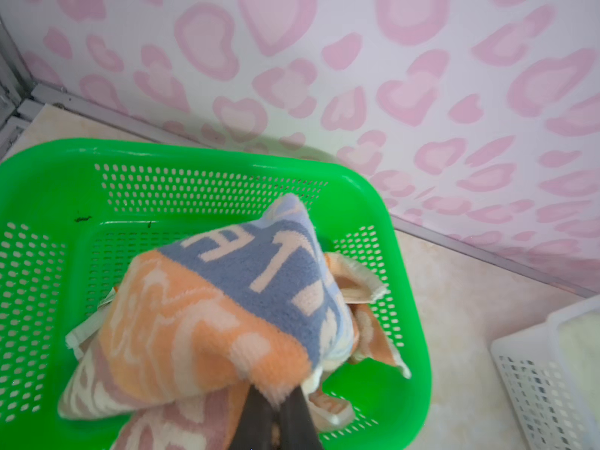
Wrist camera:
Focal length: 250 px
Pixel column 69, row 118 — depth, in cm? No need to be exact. 29 cm.
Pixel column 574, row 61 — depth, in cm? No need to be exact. 25 cm.
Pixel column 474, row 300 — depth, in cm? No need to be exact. 46 cm.
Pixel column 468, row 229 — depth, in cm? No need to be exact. 50 cm.
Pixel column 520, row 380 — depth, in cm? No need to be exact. 39 cm.
